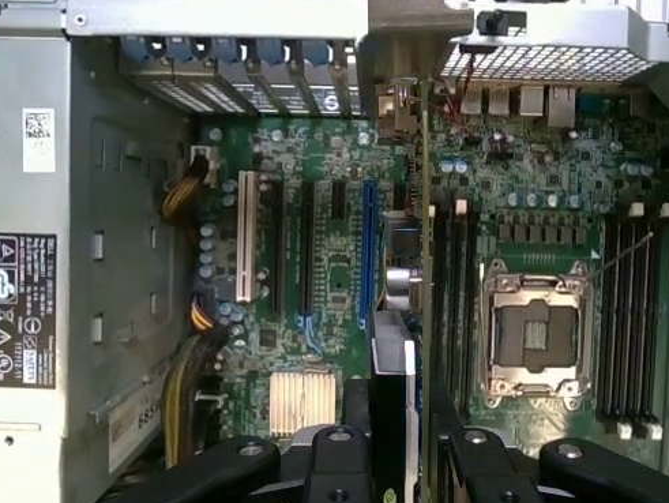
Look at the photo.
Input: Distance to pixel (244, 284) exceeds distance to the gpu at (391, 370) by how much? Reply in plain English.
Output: Estimated 21.8 cm.
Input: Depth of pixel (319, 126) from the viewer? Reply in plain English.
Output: I'd estimate 35.8 cm.
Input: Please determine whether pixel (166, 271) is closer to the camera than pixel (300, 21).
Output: no
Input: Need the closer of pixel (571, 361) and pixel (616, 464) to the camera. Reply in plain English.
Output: Pixel (616, 464) is nearer the lens.
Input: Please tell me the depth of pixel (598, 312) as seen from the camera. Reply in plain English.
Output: The camera is 35.9 cm from pixel (598, 312).
